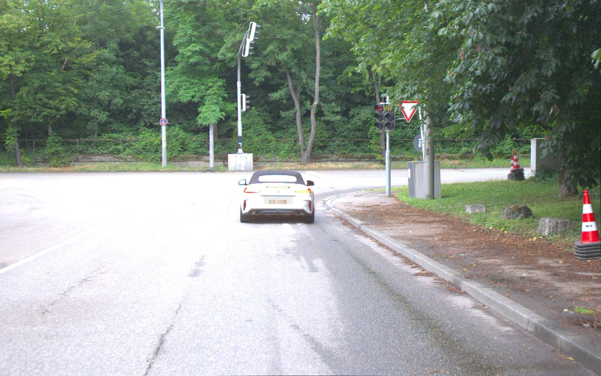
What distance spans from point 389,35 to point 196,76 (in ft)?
123

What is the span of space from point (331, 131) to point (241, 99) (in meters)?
6.16

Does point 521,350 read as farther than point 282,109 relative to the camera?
No

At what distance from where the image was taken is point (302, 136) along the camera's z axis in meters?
62.9

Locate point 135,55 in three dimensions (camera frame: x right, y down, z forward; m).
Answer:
(-10.91, -8.56, 71.82)

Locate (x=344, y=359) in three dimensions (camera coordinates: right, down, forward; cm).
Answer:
(37, 138, 852)

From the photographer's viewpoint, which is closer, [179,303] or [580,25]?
[179,303]

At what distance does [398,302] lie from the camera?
1204 cm

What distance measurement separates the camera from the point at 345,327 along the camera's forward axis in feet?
33.3

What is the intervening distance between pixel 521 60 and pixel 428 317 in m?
9.04

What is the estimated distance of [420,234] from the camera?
69.4 feet

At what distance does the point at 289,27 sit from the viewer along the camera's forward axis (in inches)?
2412

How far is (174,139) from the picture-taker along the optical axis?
61.0 metres

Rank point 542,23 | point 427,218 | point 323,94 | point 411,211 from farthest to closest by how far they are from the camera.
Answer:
point 323,94 > point 411,211 > point 427,218 > point 542,23

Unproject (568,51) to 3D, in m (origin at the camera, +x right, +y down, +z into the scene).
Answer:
(4.29, -2.08, 17.01)

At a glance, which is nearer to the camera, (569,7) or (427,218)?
(569,7)

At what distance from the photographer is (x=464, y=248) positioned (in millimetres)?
17722

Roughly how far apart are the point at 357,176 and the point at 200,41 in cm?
1481

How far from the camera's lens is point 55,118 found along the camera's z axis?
60.6 m

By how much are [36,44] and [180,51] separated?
36.4 ft

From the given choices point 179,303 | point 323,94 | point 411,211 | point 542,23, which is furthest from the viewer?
point 323,94

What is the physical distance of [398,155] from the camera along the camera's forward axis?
206 feet

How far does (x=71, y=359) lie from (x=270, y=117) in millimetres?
55873
